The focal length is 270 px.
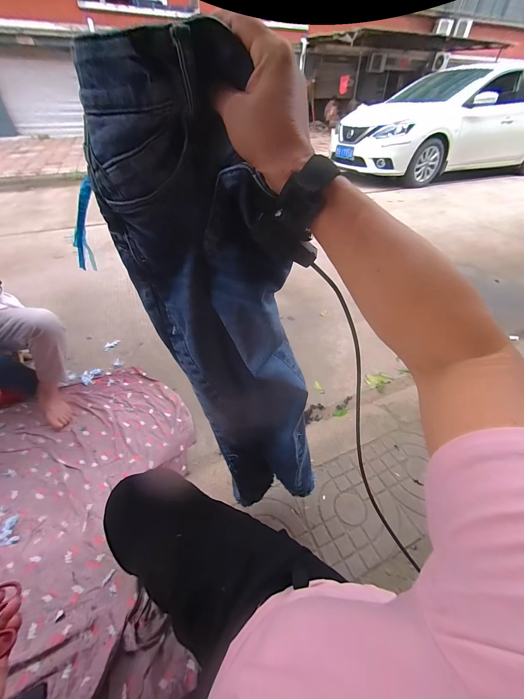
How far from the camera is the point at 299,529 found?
2.626ft

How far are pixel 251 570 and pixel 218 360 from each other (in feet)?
1.081

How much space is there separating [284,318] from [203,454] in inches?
36.71

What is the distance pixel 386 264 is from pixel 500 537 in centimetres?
17.8

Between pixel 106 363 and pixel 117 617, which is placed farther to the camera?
pixel 106 363

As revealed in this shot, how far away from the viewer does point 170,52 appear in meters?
0.202

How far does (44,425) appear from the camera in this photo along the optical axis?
3.768 feet

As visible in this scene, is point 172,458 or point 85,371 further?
point 85,371

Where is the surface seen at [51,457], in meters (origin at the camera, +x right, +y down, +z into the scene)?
(-0.817, 0.417, 1.036)

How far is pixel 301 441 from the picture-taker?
0.602 metres

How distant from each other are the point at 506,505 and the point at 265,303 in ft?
0.963

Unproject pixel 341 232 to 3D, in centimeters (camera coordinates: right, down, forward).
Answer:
(6.5, -9.6, 21.9)

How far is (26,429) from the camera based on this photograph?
1093 millimetres

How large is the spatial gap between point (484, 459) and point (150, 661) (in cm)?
87.3

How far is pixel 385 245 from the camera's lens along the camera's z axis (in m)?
0.207

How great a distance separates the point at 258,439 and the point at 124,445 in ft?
2.474

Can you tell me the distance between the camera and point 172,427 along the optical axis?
1.117 meters

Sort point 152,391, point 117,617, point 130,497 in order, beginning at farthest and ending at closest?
point 152,391 > point 117,617 > point 130,497

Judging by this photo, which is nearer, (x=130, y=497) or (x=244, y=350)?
(x=244, y=350)

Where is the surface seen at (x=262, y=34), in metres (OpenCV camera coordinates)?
(0.001, -0.231, 0.196)

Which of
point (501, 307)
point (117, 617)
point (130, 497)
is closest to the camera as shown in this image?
point (130, 497)

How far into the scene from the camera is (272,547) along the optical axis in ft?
1.482

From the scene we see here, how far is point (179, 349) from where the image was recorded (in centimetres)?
41.8
